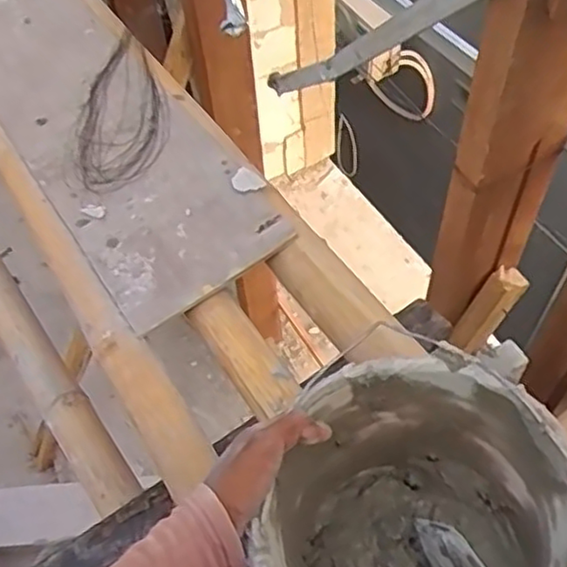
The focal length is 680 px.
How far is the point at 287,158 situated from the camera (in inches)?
112.55

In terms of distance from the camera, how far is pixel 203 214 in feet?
2.69

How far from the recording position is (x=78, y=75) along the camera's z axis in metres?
0.99

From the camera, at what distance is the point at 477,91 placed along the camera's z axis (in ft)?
2.23

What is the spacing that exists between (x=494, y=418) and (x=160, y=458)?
0.32 metres

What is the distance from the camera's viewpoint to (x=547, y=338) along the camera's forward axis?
753 mm

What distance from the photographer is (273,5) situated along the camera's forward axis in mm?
2238

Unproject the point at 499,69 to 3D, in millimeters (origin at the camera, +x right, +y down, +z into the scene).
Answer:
(204, -202, 643)

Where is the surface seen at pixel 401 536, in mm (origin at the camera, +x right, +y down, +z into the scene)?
(95, 203, 555)

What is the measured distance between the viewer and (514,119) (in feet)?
2.29

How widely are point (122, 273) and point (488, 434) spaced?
43.8 centimetres

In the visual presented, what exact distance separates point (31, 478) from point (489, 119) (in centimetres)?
211.9

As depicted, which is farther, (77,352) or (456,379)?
(77,352)

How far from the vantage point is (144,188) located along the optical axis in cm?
84.6

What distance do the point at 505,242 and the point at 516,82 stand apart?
305mm

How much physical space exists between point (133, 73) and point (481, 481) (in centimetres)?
68.8

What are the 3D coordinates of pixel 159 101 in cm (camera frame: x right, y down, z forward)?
(-16.7, -24.4, 91.3)

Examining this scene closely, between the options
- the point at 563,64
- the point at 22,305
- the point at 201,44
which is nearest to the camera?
the point at 563,64

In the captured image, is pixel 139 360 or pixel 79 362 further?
pixel 79 362

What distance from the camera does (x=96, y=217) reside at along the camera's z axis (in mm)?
827

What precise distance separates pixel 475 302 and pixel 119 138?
54.6cm

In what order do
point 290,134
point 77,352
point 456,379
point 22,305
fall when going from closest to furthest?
point 456,379, point 22,305, point 77,352, point 290,134

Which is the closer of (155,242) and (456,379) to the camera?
(456,379)
